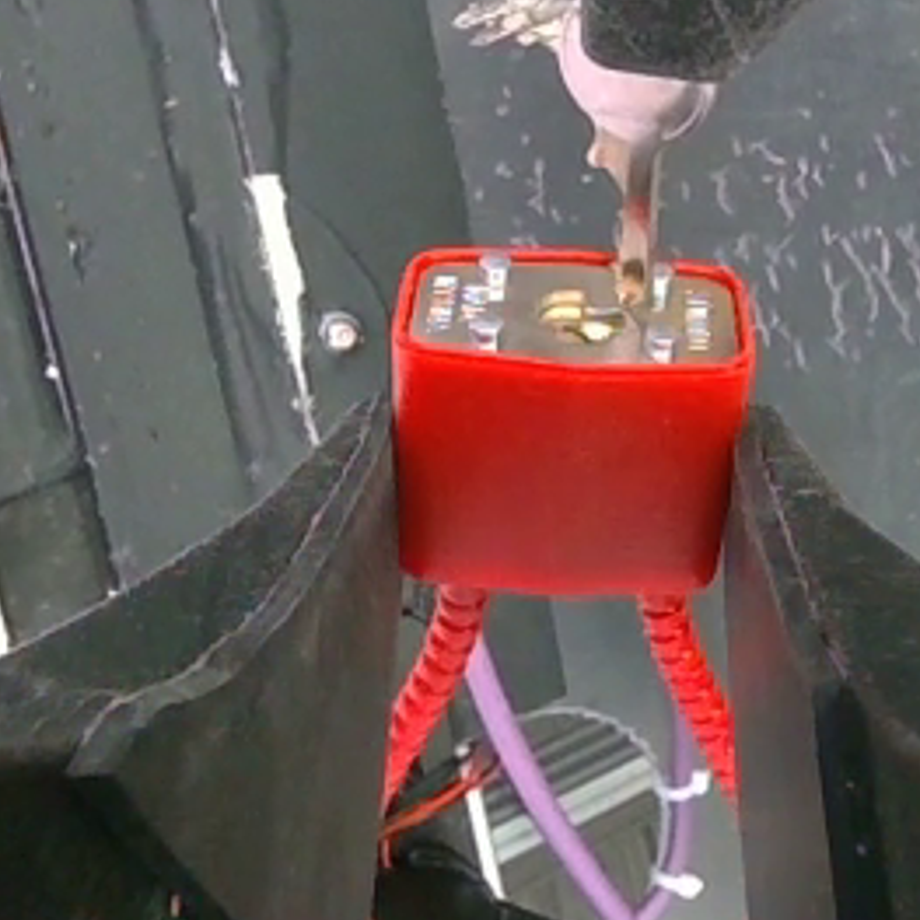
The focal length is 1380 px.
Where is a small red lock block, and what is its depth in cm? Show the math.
Pixel: (564, 425)
Endpoints: (555, 596), (579, 254)
Apparent span = sqrt((579 - 555)^2 + (596 - 254)^2) = 343 px
Real span ≈ 3.4 cm
Distance = focal length * real span / apparent span = 1380 * 3.4 / 343 = 13.7 cm
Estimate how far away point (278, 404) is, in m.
0.39
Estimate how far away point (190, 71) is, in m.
0.38
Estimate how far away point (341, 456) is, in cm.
12.4
